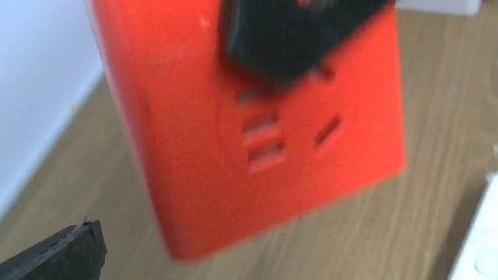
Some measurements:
(1) to reach the cube near (249, 95) the gripper should move how much each direction in its frame
I need it in millimeters. Return JSON. Count left and up and forward as positive.
Solution: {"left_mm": 12, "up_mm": 35, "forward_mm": 3}
